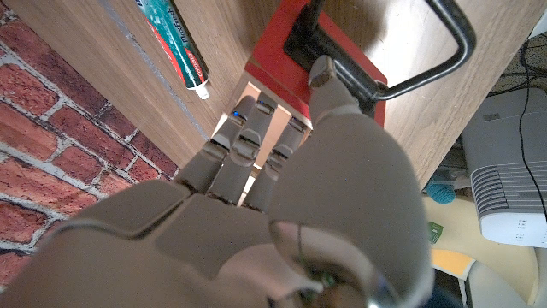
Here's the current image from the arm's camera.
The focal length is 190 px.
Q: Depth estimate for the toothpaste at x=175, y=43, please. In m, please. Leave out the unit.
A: 0.244
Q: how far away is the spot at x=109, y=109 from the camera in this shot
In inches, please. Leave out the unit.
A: 19.7
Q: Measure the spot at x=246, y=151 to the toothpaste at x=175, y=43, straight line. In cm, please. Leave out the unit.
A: 21.9
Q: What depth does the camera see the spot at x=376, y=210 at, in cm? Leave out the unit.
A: 4.8
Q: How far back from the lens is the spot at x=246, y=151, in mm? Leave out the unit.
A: 112
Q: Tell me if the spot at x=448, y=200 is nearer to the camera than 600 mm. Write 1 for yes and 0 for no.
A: 0
